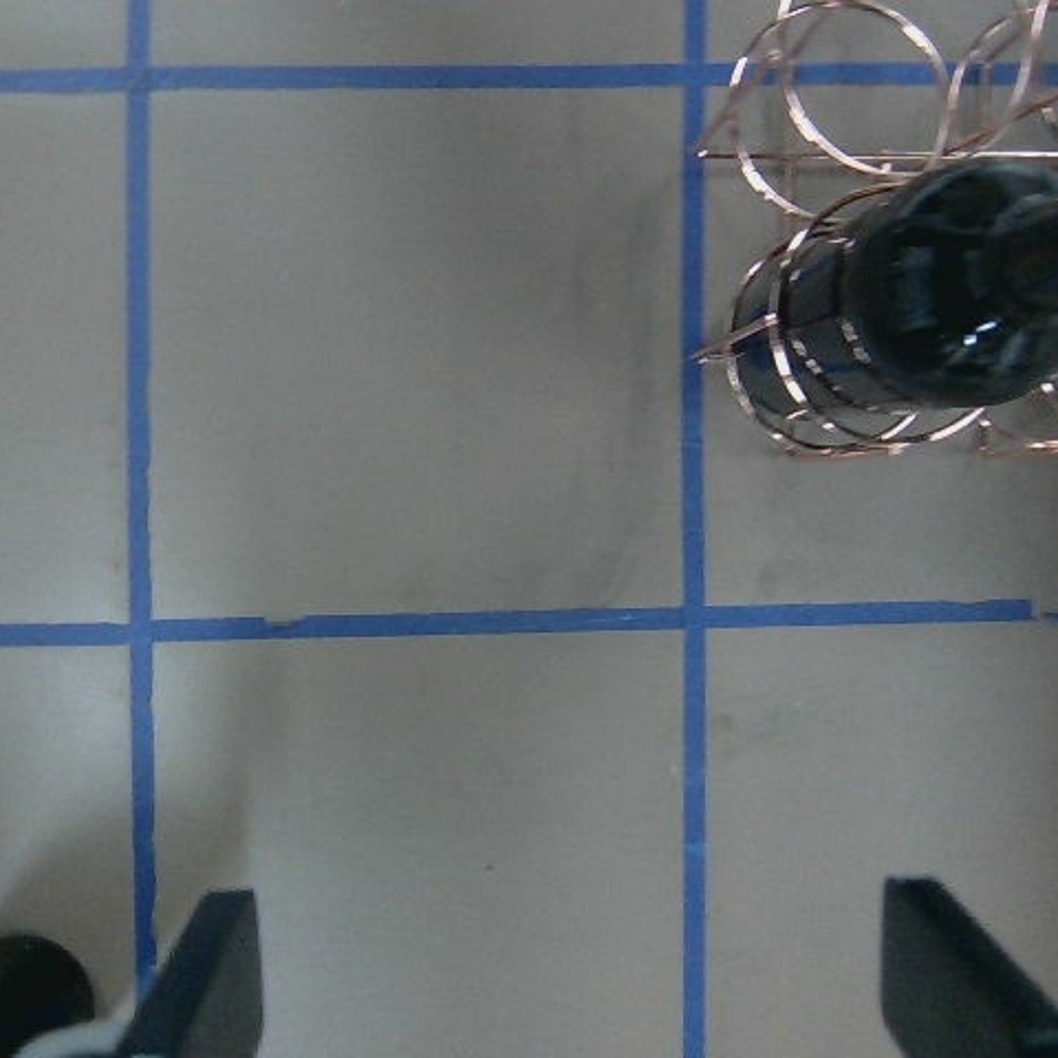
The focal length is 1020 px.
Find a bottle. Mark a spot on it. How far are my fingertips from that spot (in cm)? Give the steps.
Where the fingertips would meet: at (564, 906), depth ~ 16.0 cm
Bottle: at (951, 298), depth ~ 27.6 cm
Ahead = object depth - fingertip depth = 27.6 - 16.0 = 11.6 cm
Right of the fingertips ~ 11.2 cm
Down from the fingertips ~ -12.1 cm
Distance = sqrt(ahead**2 + right**2 + down**2) = sqrt(11.6**2 + 11.2**2 + (-12.1)**2) = 20.2 cm
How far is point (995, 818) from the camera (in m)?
0.463
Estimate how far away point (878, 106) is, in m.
0.449
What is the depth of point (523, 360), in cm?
45.0
